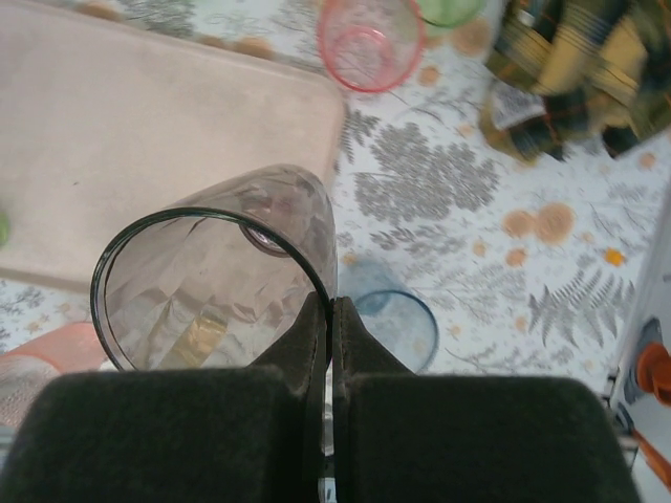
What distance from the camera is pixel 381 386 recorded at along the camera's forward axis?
35mm

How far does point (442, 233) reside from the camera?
0.45m

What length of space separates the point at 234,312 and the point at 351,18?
13.11 inches

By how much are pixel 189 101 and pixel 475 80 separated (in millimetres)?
288

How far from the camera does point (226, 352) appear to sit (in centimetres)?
17.7

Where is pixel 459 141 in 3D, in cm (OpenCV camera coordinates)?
(12.8, -11.3, 43.2)

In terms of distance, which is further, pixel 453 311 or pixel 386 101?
pixel 453 311

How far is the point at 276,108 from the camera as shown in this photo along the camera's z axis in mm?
409

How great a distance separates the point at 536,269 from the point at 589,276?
2.63 inches

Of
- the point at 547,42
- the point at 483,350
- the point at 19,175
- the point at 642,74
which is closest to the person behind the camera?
the point at 547,42

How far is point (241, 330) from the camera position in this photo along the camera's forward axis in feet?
0.61

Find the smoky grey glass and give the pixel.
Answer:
[220,272]

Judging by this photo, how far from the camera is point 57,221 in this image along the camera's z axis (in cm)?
42.1

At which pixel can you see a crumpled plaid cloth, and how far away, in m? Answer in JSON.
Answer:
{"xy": [577, 63], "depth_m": 0.335}

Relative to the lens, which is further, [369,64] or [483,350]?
[483,350]

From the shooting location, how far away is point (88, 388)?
0.113ft

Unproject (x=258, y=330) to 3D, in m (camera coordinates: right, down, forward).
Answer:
(-0.036, 0.037, 0.188)

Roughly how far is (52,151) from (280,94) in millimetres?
233

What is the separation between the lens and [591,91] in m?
0.36
